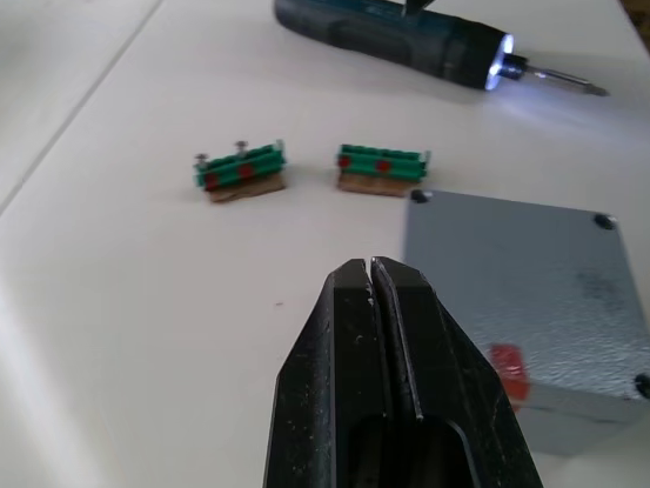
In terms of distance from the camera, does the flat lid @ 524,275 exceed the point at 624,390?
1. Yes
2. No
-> 1
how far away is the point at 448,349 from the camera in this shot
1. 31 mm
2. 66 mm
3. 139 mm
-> 2
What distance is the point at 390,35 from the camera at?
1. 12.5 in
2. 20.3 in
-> 1
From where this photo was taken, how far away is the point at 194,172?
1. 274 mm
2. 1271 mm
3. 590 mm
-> 1
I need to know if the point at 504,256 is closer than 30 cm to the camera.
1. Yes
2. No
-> 1
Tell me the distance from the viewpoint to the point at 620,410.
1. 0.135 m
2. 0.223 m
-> 1
